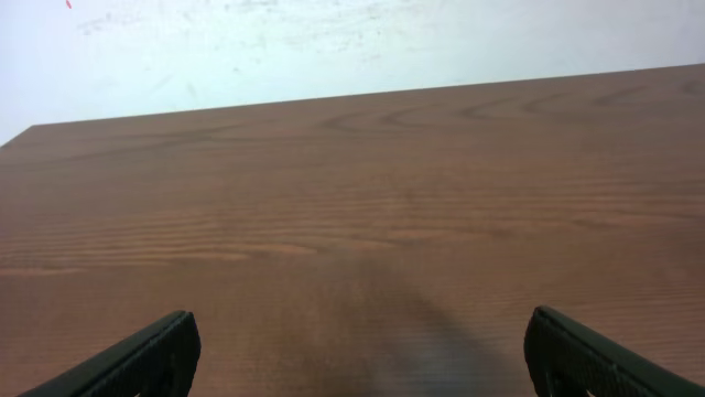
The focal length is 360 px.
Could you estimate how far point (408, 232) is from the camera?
0.337m

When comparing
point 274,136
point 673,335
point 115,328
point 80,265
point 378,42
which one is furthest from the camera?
point 378,42

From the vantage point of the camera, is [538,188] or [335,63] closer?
[538,188]

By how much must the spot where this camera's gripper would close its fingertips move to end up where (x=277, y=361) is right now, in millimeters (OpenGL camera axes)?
(-54, -79, -152)

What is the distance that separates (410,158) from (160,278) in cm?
29.4

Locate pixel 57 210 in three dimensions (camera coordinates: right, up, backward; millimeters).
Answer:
(-349, -13, -414)

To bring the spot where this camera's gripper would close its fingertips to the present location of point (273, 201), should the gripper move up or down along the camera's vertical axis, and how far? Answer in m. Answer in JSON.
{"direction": "up", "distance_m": 0.031}

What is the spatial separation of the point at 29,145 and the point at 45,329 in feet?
1.405

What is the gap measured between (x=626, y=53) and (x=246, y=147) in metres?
0.642

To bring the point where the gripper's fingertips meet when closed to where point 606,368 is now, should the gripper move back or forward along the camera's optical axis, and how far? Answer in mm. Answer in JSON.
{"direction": "back", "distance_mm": 33}

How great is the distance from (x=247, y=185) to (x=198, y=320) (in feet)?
0.586

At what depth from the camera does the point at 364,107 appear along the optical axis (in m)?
0.561

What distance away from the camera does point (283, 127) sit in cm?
53.2

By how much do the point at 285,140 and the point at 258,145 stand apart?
0.038m

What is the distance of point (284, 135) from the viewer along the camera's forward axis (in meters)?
0.512

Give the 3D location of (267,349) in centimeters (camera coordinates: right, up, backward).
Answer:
(-6.3, -10.7, -25.5)

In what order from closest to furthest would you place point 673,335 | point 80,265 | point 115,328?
point 673,335 < point 115,328 < point 80,265

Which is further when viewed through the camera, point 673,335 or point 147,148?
point 147,148

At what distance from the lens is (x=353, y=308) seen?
0.276 meters

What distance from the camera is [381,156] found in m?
0.445

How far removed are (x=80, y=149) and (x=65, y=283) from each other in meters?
0.302

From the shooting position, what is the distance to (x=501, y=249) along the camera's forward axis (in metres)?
0.310

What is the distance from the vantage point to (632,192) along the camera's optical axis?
354 mm

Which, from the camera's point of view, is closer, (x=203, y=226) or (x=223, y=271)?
(x=223, y=271)

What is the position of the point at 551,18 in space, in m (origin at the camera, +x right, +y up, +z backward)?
(0.312, 0.289, -0.566)

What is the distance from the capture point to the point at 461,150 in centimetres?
44.1

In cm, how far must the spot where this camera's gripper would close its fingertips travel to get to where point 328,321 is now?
18.4
